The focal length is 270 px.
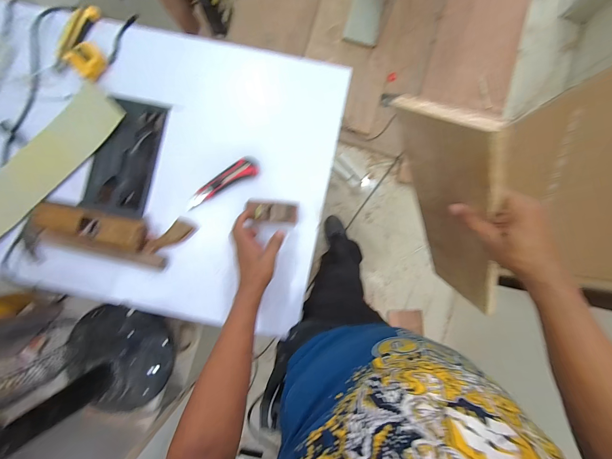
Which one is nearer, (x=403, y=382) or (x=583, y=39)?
(x=403, y=382)

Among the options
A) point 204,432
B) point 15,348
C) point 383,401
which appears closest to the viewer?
point 383,401

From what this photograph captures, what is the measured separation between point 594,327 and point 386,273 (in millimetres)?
1126

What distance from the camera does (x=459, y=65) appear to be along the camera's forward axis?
1402mm

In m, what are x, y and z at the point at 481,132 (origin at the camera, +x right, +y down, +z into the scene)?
(0.178, -0.099, 0.273)

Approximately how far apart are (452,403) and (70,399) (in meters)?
0.79

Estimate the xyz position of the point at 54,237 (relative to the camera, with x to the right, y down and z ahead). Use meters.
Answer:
(-0.538, 0.017, 0.576)

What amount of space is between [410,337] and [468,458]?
0.17m

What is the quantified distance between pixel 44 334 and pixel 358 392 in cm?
97.4

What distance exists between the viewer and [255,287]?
1.609 feet

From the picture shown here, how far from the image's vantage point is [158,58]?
0.58 meters

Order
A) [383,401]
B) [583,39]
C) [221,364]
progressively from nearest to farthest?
[383,401]
[221,364]
[583,39]

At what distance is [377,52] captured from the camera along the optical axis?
1.43 meters

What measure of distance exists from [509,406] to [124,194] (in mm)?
722

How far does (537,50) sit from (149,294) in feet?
6.75

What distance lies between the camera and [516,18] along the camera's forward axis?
142.8 cm

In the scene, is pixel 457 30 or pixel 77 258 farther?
pixel 457 30

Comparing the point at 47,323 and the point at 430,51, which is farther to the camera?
the point at 430,51

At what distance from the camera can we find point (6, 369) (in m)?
0.72

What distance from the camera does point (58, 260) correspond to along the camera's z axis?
599 millimetres

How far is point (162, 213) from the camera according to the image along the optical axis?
23.55 inches

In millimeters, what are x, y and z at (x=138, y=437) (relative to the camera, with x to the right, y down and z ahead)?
(-443, 550, 710)

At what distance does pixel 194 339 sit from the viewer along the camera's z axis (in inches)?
38.43
